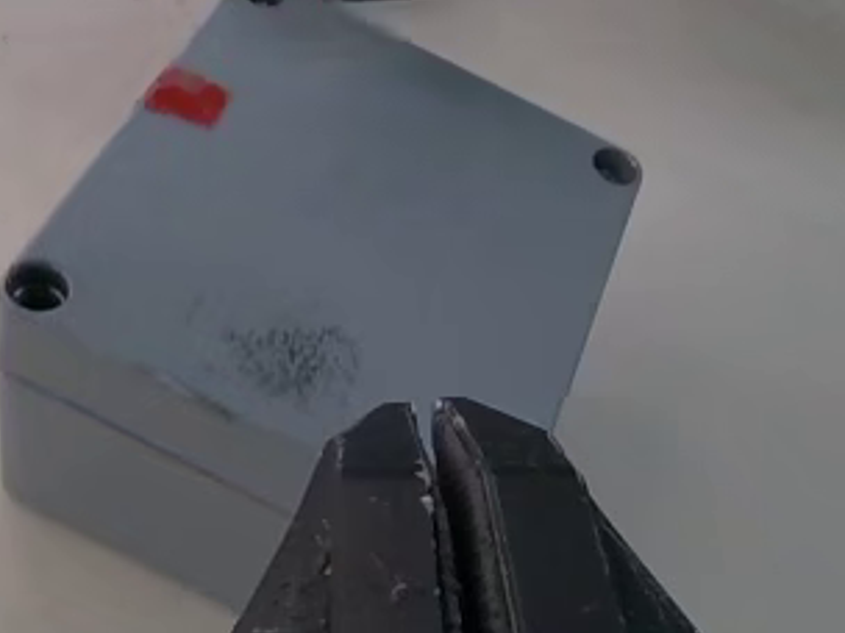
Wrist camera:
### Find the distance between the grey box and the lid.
roughly 4.9 cm

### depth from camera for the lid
roughly 15.7 cm

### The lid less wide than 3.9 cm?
no

